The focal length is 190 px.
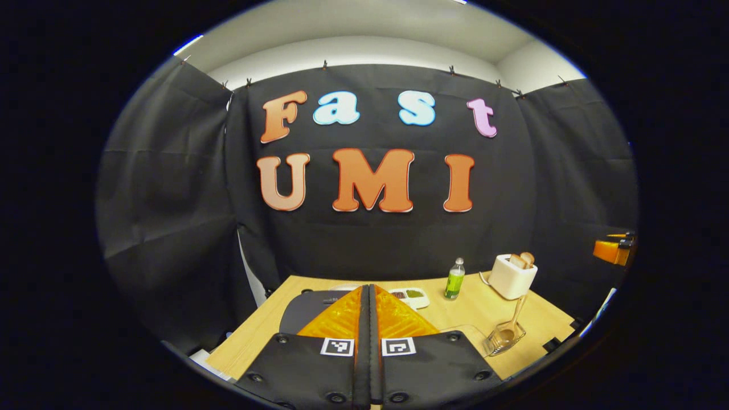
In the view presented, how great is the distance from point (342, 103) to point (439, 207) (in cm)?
76.8

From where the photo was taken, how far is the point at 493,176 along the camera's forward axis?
0.747 metres

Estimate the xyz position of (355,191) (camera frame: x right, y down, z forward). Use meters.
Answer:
(-0.045, -0.079, 0.827)

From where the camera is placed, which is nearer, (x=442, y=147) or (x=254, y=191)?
(x=442, y=147)

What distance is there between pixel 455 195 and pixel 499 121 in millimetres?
615

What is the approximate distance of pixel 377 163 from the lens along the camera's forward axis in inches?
31.78

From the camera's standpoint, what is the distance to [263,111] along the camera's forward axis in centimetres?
80.9

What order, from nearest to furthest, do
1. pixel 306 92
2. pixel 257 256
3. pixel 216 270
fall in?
pixel 216 270 < pixel 306 92 < pixel 257 256

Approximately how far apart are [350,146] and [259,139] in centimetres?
52.8

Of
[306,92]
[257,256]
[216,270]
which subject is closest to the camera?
[216,270]

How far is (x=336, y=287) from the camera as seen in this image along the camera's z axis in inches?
29.81

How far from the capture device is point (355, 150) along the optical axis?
2.647 feet

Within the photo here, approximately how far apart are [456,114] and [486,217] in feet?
2.036

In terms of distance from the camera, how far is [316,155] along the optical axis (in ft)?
2.690

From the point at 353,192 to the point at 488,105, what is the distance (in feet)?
3.254

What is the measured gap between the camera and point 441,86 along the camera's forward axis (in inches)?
28.97

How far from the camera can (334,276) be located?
2.812ft

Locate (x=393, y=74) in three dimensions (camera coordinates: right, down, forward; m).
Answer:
(0.160, -0.854, 0.761)

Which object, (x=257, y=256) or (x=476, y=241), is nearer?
(x=476, y=241)

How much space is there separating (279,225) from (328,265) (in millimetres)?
344

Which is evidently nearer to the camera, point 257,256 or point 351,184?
point 351,184

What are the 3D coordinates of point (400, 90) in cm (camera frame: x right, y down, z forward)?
(19.0, -70.4, 76.7)

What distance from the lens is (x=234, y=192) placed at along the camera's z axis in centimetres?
86.1
